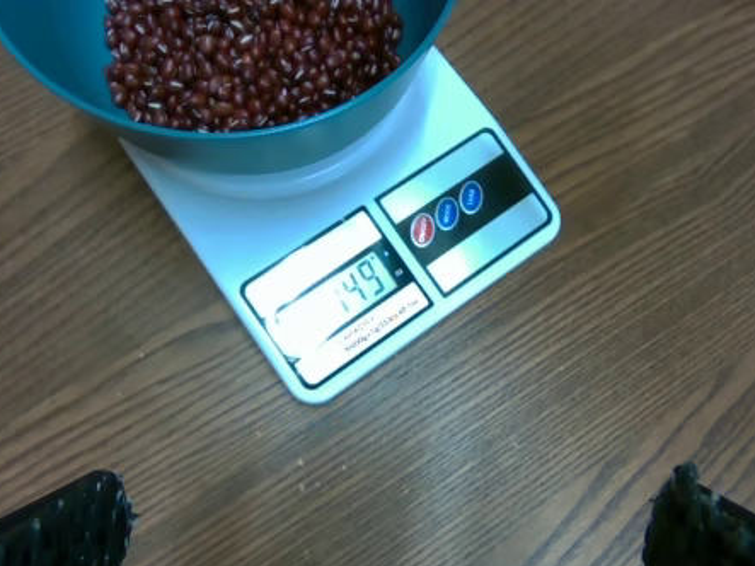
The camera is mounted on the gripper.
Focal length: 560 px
[request] From the tips of the fingers, how far forward along the approach axis is the blue bowl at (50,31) in inches? Roughly is fine. Reply in plain English.
[reply] Close to 6 inches.
[request] 10 inches forward along the gripper axis — would that still leave it short of the white scale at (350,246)?
[reply] No.
[request] Move the jaws to point at the blue bowl: how far each way in inches? Roughly is fine. Reply in plain English.
[reply] 5 inches to the left and 3 inches up to line up with the blue bowl.
